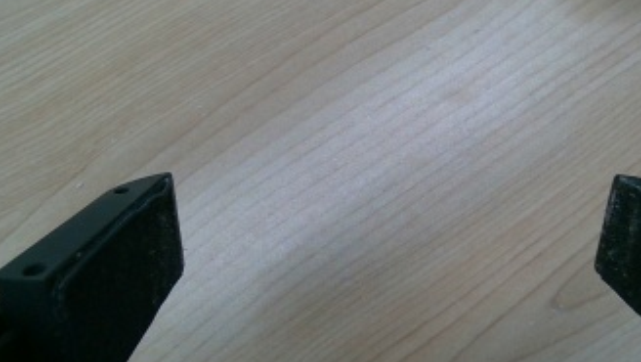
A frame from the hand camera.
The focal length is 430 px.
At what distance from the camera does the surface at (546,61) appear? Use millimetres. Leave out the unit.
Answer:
153
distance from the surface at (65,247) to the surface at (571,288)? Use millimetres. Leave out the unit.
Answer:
141
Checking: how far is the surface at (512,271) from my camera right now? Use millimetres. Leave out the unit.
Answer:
138
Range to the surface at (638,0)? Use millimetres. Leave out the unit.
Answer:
153
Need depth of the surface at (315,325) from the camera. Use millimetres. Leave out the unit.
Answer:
144
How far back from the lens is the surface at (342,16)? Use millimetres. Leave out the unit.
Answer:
169
